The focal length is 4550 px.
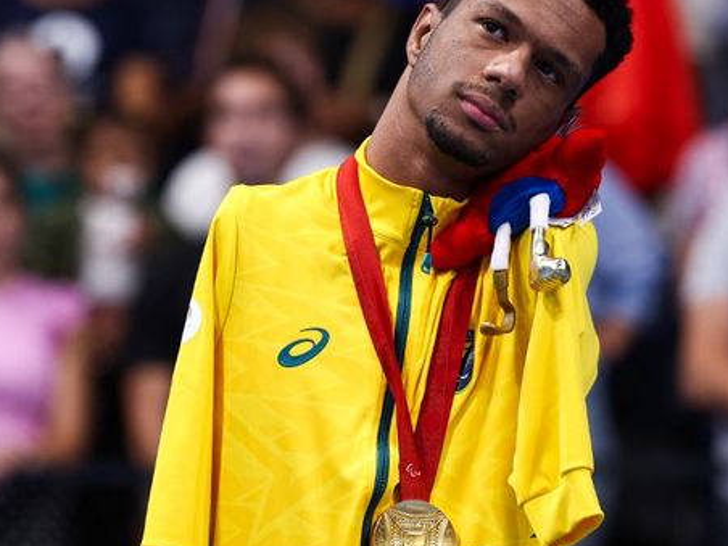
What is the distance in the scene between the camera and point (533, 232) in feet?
25.7

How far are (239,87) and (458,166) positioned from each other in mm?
6660

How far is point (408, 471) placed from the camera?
789cm

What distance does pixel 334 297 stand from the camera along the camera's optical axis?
8.13 metres

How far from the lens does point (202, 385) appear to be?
26.2ft

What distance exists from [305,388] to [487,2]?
0.76 meters

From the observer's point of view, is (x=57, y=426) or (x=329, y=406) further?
(x=57, y=426)

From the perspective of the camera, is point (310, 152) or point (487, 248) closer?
point (487, 248)

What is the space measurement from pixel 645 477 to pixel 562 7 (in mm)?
6240

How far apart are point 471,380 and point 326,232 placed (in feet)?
1.29

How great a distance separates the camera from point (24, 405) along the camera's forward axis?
14345 mm

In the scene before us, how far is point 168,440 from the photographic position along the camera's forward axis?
797cm

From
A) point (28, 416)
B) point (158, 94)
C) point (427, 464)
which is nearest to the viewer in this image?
point (427, 464)

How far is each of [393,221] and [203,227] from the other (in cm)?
702

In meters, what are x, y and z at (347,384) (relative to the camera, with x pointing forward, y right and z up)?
(8.05, -0.03, -0.20)

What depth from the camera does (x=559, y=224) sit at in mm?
8002

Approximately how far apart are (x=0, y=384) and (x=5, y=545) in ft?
2.03

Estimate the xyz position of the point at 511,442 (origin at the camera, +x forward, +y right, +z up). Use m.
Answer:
(8.01, 0.26, -0.30)

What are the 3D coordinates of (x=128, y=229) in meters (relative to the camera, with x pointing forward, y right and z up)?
(15.46, -0.80, 0.15)

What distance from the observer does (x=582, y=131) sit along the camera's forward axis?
818 cm

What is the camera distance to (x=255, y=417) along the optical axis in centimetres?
808

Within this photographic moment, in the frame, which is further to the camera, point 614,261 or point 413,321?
point 614,261

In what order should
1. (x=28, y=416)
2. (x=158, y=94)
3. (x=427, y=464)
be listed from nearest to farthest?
(x=427, y=464), (x=28, y=416), (x=158, y=94)
